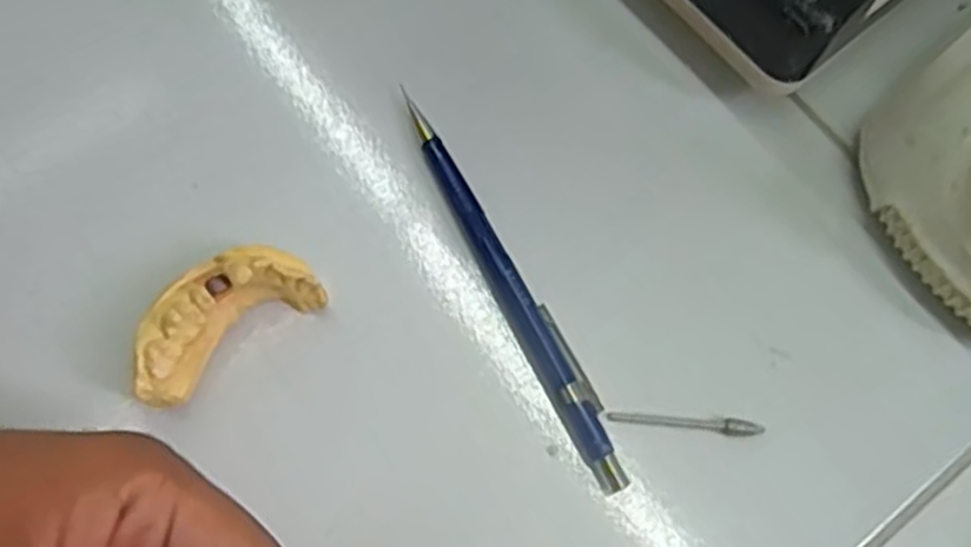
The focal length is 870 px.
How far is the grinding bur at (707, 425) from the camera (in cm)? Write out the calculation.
Edges: (607, 420), (764, 429)
True span parallel to the image plane ~ 4.7 cm
Apparent span = sqrt((764 - 607)**2 + (429 - 420)**2) = 157 px
Distance = focal length * true span / apparent span = 870 * 4.7 / 157 = 26.0 cm
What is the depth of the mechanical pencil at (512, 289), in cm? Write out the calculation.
Edges: (399, 84), (620, 492)
True span parallel to the image plane ~ 14.2 cm
Apparent span = sqrt((620 - 399)**2 + (492 - 84)**2) = 464 px
Distance = focal length * true span / apparent span = 870 * 14.2 / 464 = 26.6 cm
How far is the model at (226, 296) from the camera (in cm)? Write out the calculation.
Edges: (133, 392), (313, 271)
True span parallel to the image plane ~ 6.3 cm
Apparent span = sqrt((313 - 133)**2 + (392 - 271)**2) = 217 px
Distance = focal length * true span / apparent span = 870 * 6.3 / 217 = 25.3 cm
